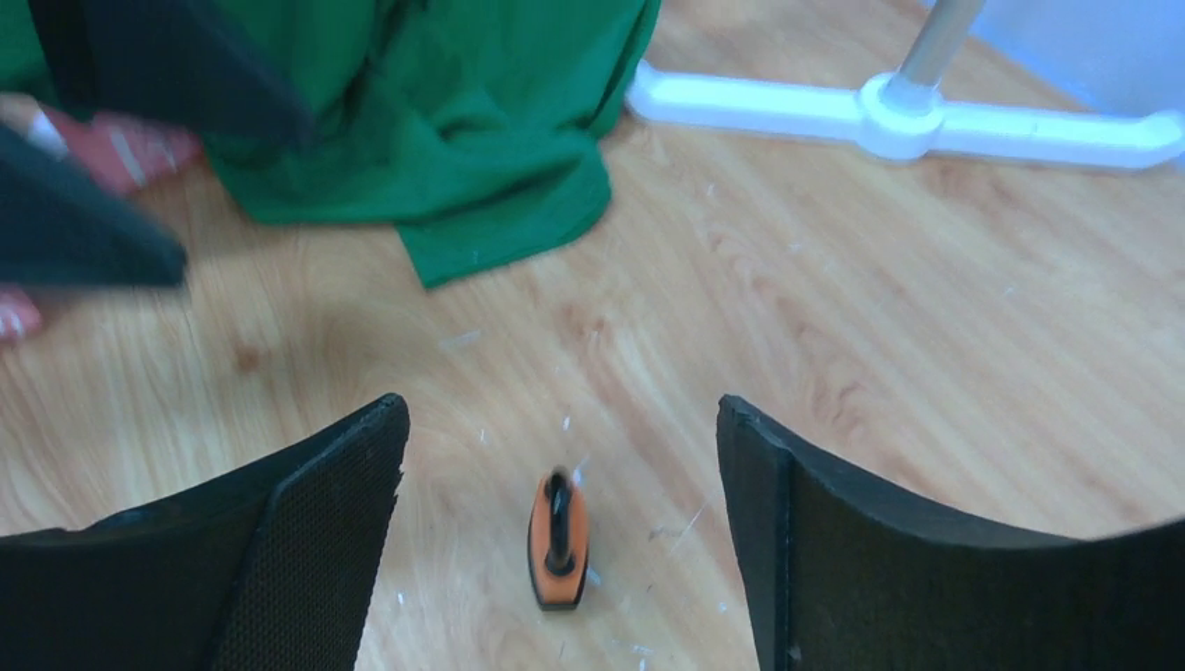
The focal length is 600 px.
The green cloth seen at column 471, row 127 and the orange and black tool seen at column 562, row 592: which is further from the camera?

the green cloth

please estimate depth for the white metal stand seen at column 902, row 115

39 centimetres

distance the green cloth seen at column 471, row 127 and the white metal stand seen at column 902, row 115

28 centimetres

